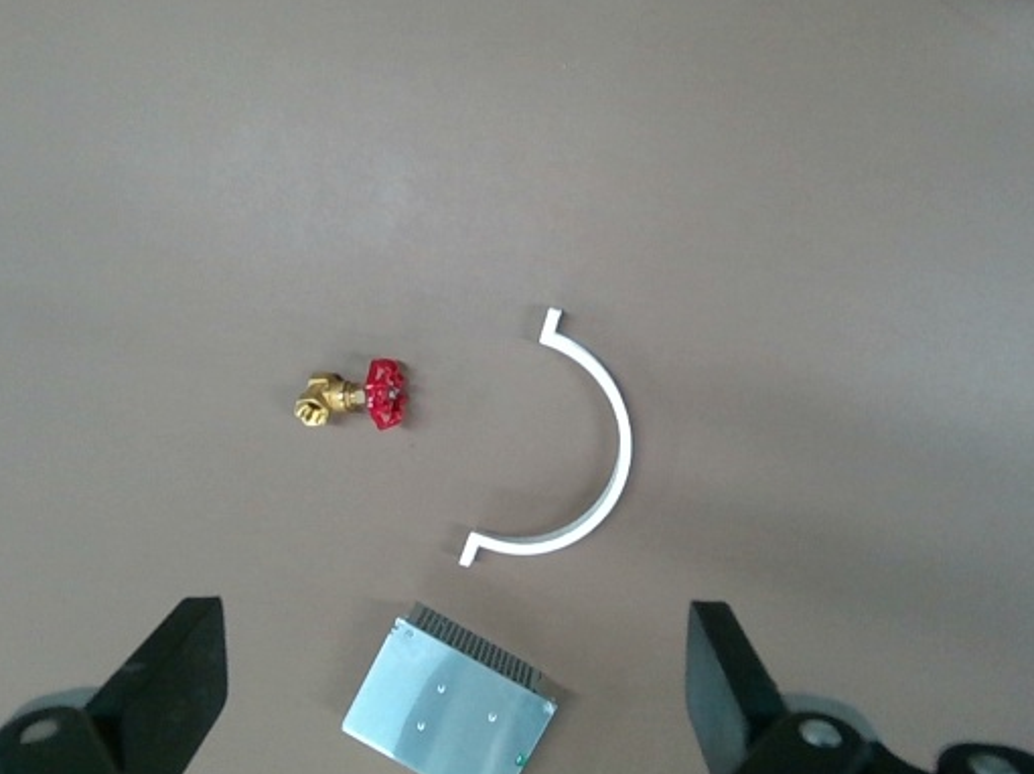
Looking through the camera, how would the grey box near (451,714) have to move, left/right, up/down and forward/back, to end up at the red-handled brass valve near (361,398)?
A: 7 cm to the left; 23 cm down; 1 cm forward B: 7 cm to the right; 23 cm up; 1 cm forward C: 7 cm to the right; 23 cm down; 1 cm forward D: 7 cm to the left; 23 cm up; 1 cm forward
D
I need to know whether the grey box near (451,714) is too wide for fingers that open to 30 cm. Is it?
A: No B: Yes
A
